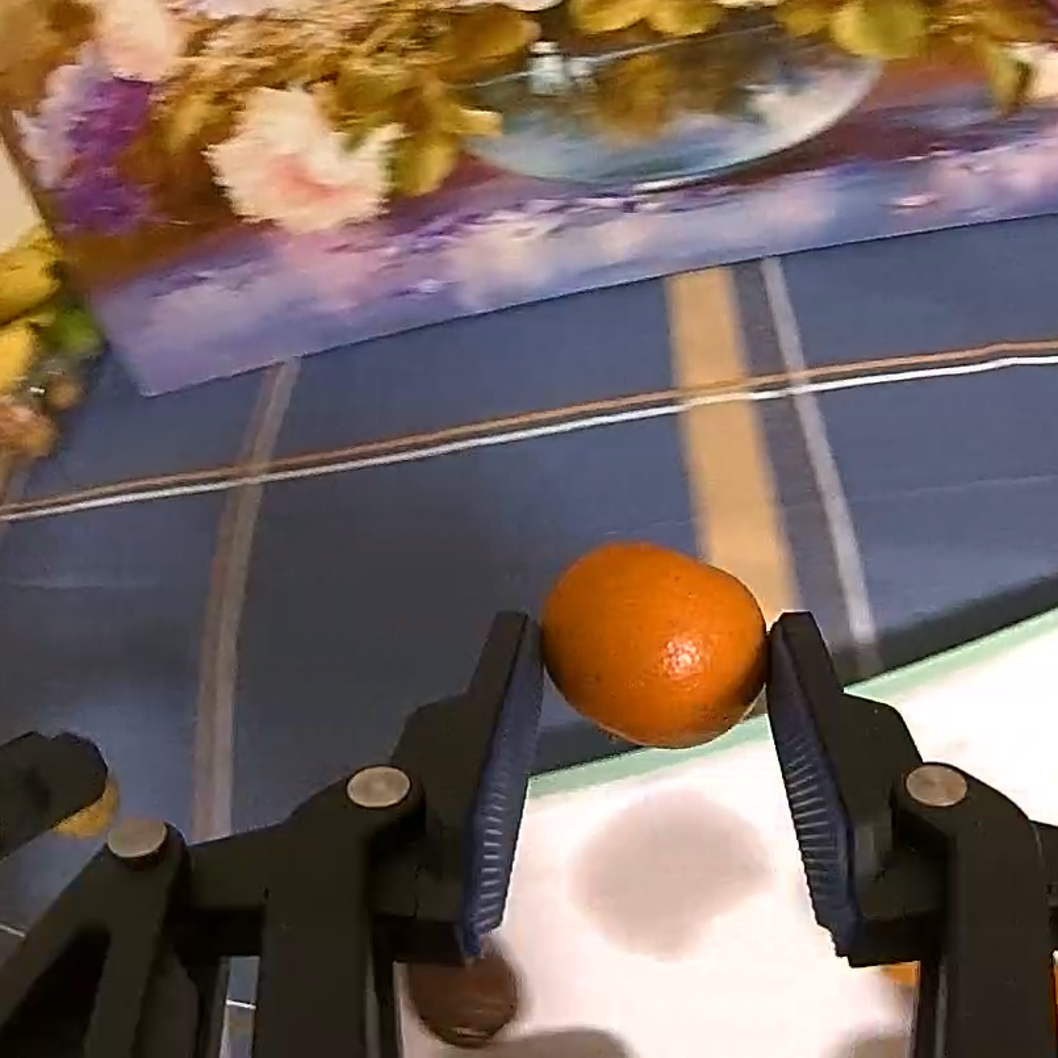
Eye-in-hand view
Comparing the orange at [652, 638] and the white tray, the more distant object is the white tray.
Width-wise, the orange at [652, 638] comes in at 3 cm.
